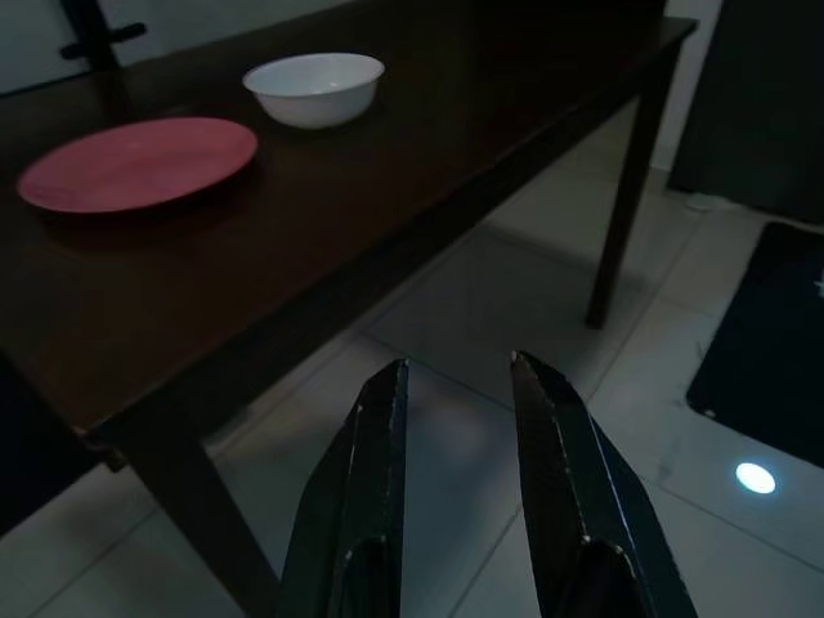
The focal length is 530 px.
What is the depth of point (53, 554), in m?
0.882
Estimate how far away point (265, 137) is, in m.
0.526
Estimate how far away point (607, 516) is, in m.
0.066
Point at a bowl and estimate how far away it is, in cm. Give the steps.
Pixel: (322, 99)
Endpoints: (256, 96), (376, 86)
Apparent span = √((376 − 256)² + (96 − 86)²) = 120 px
Physical span ≈ 11.8 cm
Distance from the camera = focal length × physical span ÷ apparent span = 530 × 11.8 ÷ 120 = 52.1 cm
